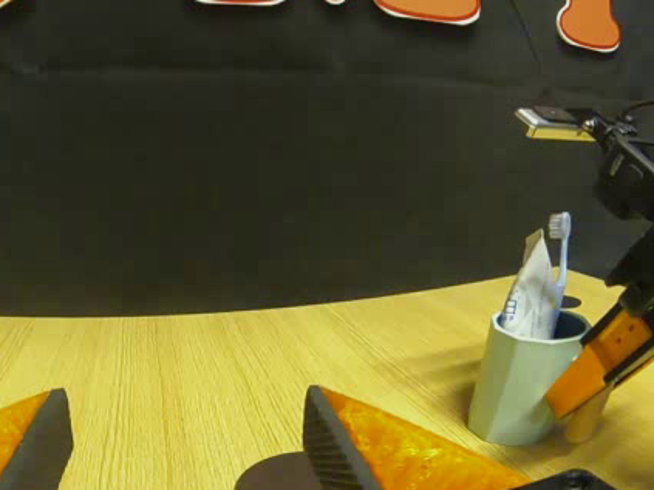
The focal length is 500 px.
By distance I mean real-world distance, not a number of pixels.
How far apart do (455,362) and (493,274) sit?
0.854 feet

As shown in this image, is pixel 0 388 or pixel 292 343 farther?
pixel 292 343

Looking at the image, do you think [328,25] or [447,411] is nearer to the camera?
[447,411]

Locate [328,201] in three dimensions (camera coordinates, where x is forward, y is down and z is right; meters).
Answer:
(0.585, -0.057, 0.003)

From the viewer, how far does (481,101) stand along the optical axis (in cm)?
61.3

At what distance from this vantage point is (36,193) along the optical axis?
1.504ft

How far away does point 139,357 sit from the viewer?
47.7 cm

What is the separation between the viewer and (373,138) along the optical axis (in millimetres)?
575

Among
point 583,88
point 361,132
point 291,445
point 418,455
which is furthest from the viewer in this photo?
point 583,88

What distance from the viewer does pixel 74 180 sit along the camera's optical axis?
0.468 meters

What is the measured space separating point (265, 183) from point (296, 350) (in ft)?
0.701

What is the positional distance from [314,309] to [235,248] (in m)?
0.148

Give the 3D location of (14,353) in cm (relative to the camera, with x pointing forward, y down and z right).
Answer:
(43.5, 14.2, -31.6)

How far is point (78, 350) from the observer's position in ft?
1.544

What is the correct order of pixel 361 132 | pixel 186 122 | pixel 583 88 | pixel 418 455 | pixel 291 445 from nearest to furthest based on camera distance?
pixel 418 455
pixel 291 445
pixel 186 122
pixel 361 132
pixel 583 88

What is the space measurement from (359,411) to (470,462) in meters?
0.039

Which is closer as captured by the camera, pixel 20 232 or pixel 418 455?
pixel 418 455

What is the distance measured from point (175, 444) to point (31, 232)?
0.312 m

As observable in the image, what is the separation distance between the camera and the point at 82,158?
0.462m

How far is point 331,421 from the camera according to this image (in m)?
0.132

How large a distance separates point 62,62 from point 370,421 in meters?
0.474

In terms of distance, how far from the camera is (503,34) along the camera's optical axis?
590mm

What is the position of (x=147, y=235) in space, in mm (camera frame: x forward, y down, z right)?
(524, -10, -198)
